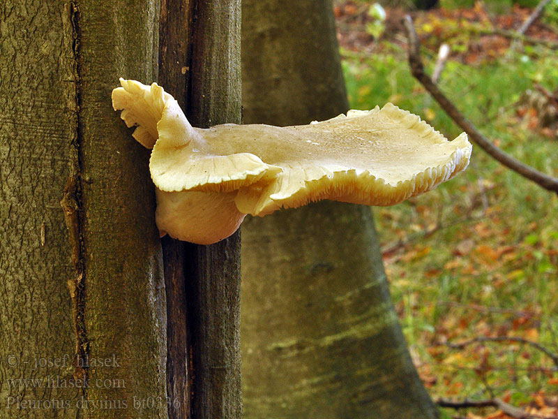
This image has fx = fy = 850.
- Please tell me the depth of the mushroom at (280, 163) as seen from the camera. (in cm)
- 34.5 cm
